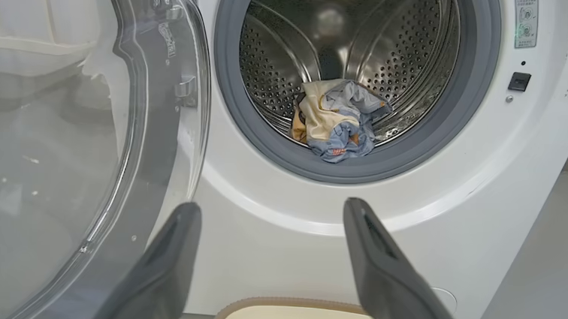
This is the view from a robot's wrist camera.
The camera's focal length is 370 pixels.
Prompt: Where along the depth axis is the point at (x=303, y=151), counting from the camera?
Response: Looks like 505 mm.

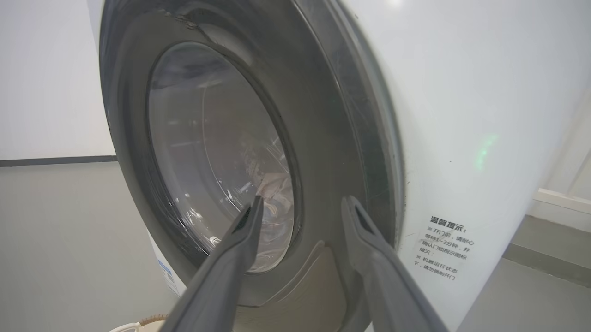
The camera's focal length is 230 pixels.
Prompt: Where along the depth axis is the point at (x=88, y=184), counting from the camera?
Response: Looks like 1099 mm.

